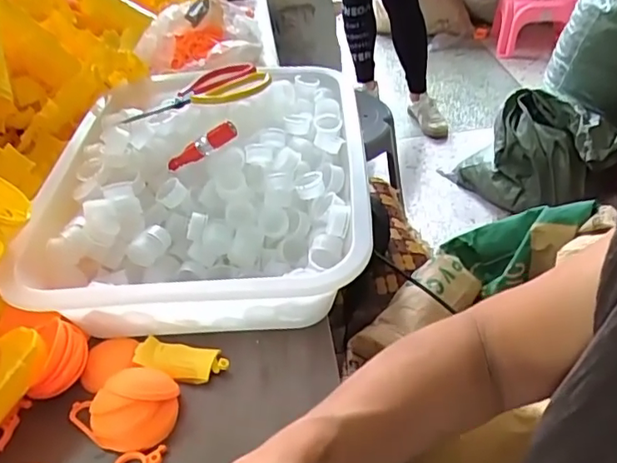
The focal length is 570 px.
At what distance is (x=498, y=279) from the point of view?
2.806 feet

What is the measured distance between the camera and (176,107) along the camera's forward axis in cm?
62.0

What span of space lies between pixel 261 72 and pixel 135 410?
1.255 ft

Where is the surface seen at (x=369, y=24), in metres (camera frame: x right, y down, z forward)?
(0.207, -0.704, 1.920)

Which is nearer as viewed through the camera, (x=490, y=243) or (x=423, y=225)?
(x=490, y=243)

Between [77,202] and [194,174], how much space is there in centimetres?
11.1

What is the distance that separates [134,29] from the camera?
0.830m

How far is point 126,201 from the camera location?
0.536 m

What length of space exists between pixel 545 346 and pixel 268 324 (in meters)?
0.237

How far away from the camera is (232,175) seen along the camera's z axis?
0.553 metres

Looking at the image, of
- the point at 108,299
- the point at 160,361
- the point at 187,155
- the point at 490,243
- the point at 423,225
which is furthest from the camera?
the point at 423,225

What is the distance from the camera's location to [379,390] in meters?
0.316

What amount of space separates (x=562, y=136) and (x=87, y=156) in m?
1.301

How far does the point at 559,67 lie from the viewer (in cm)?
160.1

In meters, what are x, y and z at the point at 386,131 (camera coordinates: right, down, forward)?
(0.179, -0.227, 1.286)

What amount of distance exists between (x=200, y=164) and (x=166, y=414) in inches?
9.86

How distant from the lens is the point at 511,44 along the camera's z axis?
7.525ft

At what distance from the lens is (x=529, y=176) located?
1579 millimetres

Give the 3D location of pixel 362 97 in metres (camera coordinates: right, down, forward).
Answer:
(0.125, -0.311, 1.305)

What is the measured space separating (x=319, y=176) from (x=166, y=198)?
151 mm

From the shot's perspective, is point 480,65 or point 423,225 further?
point 480,65

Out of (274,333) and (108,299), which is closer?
(108,299)

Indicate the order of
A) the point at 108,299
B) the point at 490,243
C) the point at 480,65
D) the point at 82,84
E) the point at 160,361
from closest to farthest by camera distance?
the point at 108,299, the point at 160,361, the point at 82,84, the point at 490,243, the point at 480,65
